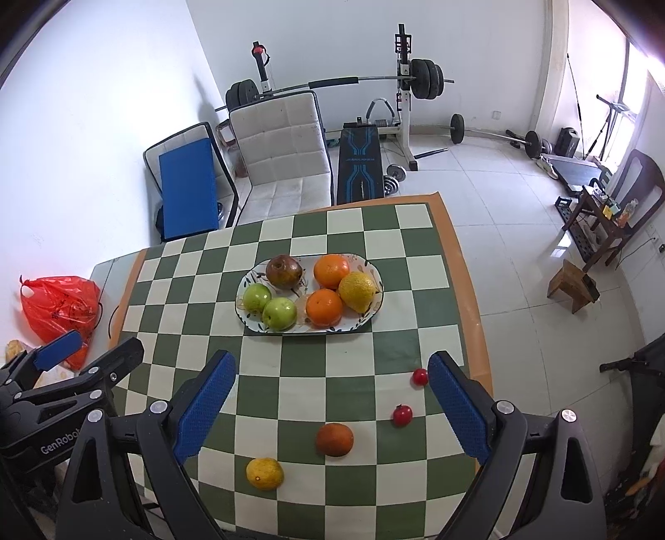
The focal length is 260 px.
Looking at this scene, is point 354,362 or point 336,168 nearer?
point 354,362

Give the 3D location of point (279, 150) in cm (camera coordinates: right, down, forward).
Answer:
(-22.6, -60.0, 104.1)

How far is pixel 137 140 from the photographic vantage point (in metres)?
0.861

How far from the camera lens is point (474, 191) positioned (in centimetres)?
154.2

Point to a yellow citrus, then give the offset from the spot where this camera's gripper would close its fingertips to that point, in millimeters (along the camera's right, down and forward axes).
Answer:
(264, 474), offset (-95, 241, 156)

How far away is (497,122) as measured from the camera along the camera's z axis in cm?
175.8

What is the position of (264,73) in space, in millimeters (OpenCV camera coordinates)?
(-450, -1454, 1290)

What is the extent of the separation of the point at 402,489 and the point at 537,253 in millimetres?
1619

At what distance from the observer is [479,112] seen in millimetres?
1716

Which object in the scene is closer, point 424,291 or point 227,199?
point 424,291

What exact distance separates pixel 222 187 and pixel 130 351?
1.212 m

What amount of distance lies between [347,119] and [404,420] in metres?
2.254

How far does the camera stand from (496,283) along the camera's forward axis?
3.859 ft

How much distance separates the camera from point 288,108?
2.886 feet

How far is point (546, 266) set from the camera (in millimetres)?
1167

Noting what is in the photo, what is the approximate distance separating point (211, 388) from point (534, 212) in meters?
2.104

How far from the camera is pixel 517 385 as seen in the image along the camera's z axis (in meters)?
0.897

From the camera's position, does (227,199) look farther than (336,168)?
No
